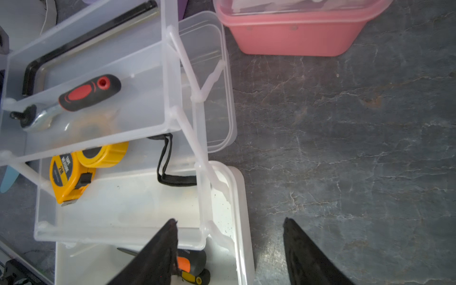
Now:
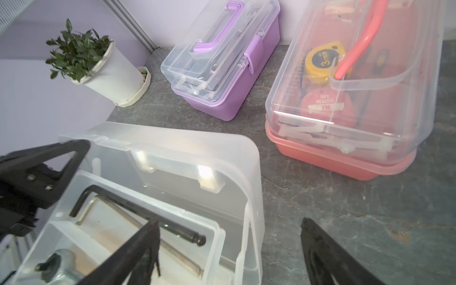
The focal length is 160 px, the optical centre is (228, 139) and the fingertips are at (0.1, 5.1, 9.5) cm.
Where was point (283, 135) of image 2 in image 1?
[239, 9]
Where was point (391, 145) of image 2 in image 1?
out of view
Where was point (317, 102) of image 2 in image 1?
out of view
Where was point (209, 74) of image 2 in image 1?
out of view
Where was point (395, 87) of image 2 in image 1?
out of view
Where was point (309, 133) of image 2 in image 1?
out of view
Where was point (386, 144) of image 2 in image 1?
out of view
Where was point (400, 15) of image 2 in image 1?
out of view
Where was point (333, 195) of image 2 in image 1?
[305, 82]
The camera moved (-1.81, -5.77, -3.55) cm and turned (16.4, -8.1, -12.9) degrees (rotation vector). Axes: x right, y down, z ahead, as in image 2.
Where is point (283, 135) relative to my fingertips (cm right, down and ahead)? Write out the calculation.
In image 1: (239, 9)
Lens distortion: small, but non-square pixels can throw off triangulation
Depth by eye ≈ 21.0 cm
Right of the camera = (x - centre x) × depth / focal length = (283 - 228) × 21.0 / 160 = 7.2 cm
Down from the camera = (y - centre y) × depth / focal length = (135 - 139) × 21.0 / 160 = -0.5 cm
Offset = (right, down, depth) - fingertips = (7.2, -0.5, 21.0) - (0.1, 5.1, 9.5) = (7.1, -5.6, 11.5) cm
Is that point where the fingertips would close? no
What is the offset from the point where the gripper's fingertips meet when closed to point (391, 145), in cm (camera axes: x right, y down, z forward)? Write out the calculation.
In image 1: out of view, so can't triangulate
Depth by eye ≈ 13.2 cm
Right of the camera = (x - centre x) × depth / focal length = (391 - 228) × 13.2 / 160 = 13.4 cm
Down from the camera = (y - centre y) × depth / focal length = (145 - 139) × 13.2 / 160 = 0.5 cm
Offset = (right, down, depth) - fingertips = (13.4, 0.5, 13.2) - (0.1, 5.1, 9.5) = (13.3, -4.6, 3.7) cm
Is that point where the fingertips would close? no
